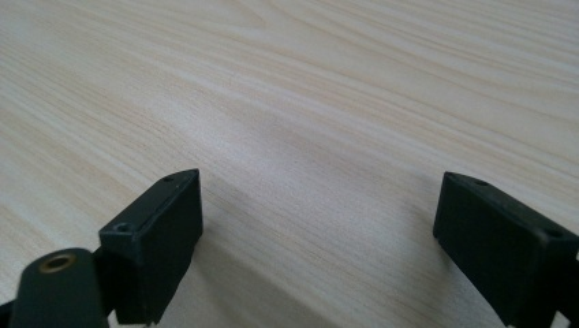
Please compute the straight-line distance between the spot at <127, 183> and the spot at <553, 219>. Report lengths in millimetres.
157
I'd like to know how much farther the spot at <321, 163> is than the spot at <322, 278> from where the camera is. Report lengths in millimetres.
20
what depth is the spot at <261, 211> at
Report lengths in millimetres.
108
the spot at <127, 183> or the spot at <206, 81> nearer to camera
spot at <127, 183>
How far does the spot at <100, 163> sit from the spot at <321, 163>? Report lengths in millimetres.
88
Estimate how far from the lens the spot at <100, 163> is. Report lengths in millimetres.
118
